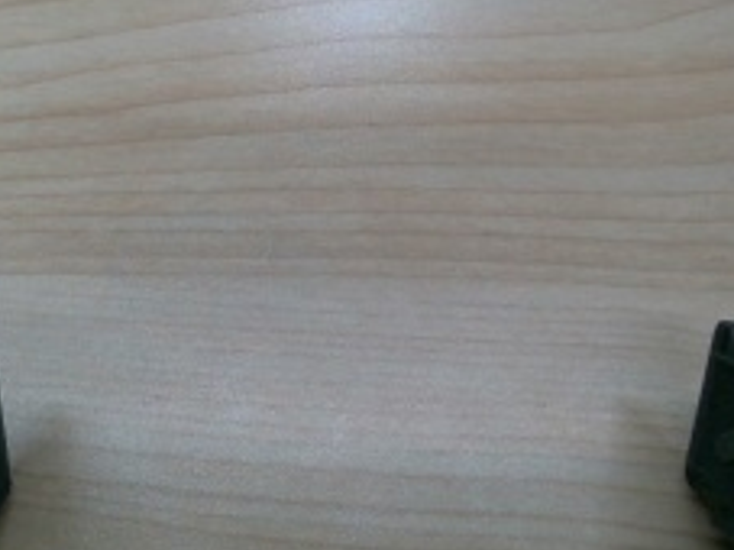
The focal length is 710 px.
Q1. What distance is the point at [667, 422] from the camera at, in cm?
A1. The camera is 10.6 cm from the point at [667, 422].

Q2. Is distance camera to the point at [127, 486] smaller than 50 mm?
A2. No

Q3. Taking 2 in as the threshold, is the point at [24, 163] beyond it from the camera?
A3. Yes

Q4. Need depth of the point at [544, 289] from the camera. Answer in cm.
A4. About 11.4 cm from the camera.

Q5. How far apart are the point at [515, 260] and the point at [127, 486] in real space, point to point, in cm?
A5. Straight line: 6.9 cm.

